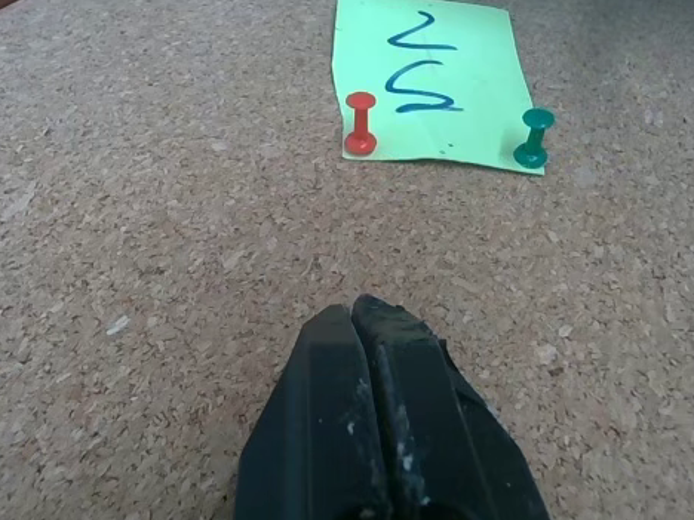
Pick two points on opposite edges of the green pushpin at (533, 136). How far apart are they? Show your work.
True span: about 1.4 cm
Endpoints: (527, 168), (539, 108)
Span in the image = sqrt((539 - 527)^2 + (168 - 108)^2) = 61 px
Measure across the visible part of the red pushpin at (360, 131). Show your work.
True span: about 1.5 cm
Endpoints: (360, 92), (360, 156)
Span in the image = 156 - 92 = 64 px
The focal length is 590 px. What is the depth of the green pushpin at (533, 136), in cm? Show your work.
Depth = focal length * true span / span in the image = 590 * 1.4 / 61 = 13.5 cm
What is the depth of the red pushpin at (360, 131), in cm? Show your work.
Depth = focal length * true span / span in the image = 590 * 1.5 / 64 = 13.8 cm
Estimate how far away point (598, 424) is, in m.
0.097
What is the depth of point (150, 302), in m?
0.109
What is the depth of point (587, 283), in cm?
11.6
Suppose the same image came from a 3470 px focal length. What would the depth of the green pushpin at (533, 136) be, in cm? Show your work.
Depth = focal length * true span / span in the image = 3470 * 1.4 / 61 = 79.6 cm
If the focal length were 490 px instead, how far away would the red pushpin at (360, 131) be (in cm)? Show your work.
Depth = focal length * true span / span in the image = 490 * 1.5 / 64 = 11.5 cm
